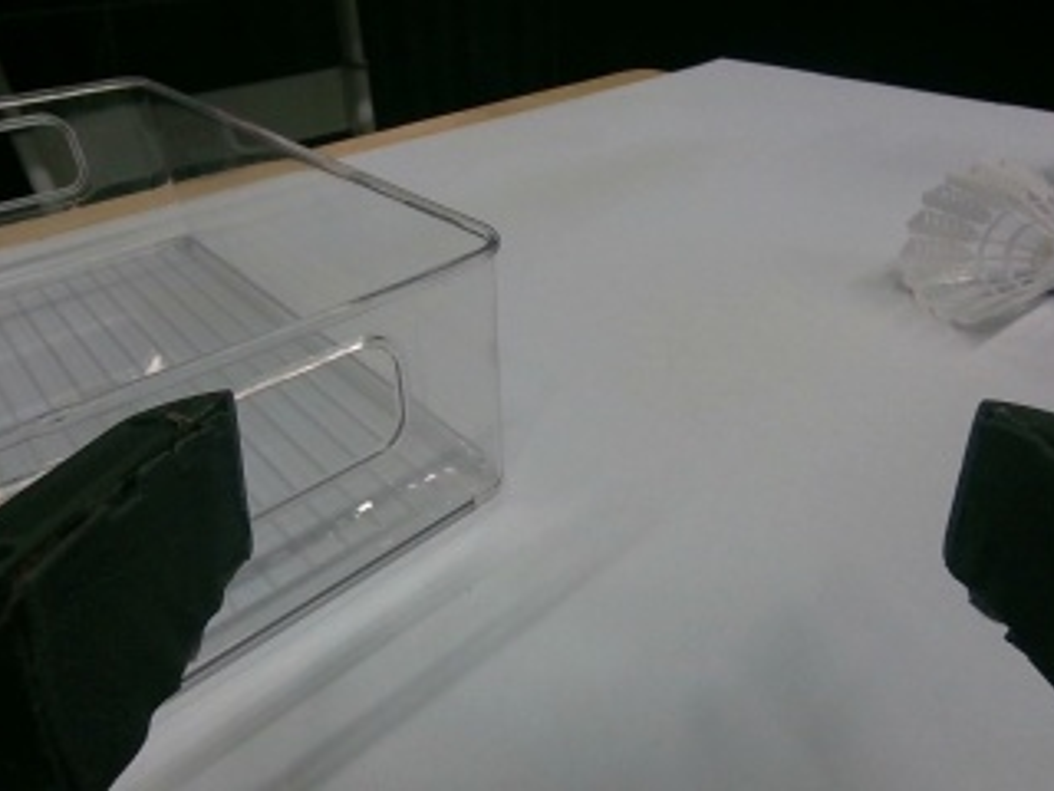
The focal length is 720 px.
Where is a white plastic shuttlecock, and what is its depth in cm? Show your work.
Location: (999, 252)
Edges: (969, 168), (1026, 308)
Span in the image = sqrt((1026 - 969)**2 + (308 - 168)**2) = 151 px
True span ~ 6.1 cm
Depth = focal length * true span / span in the image = 720 * 6.1 / 151 = 29.1 cm
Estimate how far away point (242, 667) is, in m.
0.164
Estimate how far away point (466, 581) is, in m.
0.184
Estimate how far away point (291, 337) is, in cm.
13.8
